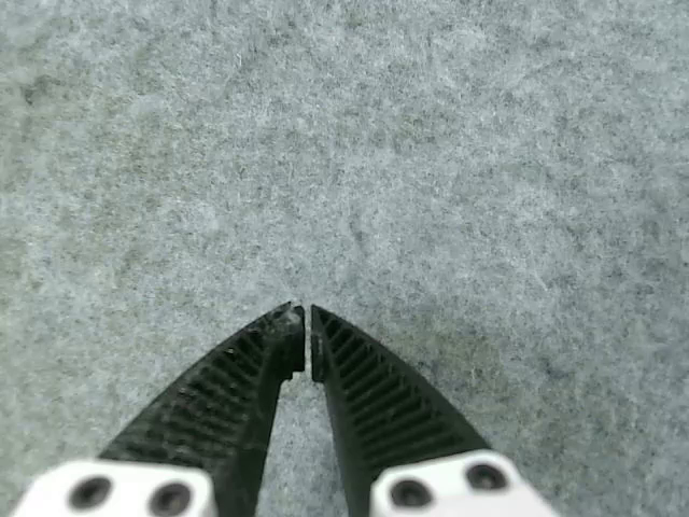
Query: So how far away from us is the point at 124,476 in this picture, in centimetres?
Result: 7.3
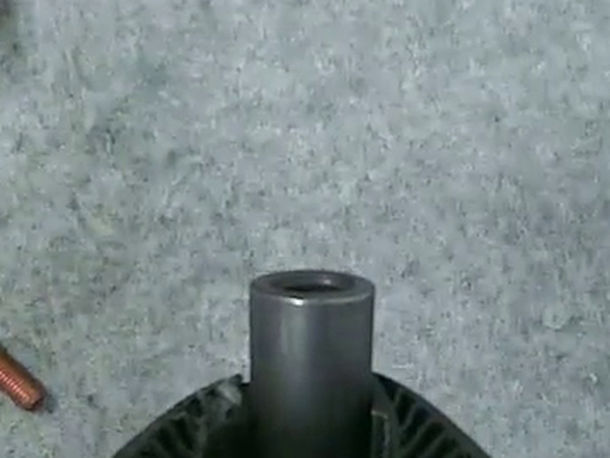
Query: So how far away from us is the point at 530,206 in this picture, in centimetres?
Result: 31.0
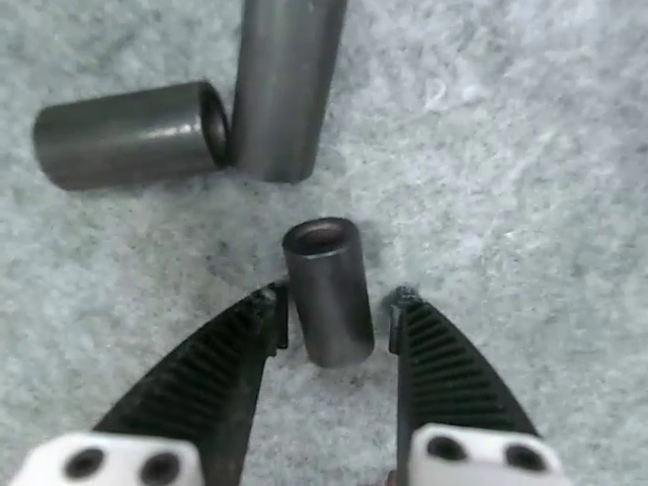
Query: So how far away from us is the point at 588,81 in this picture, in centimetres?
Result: 9.0
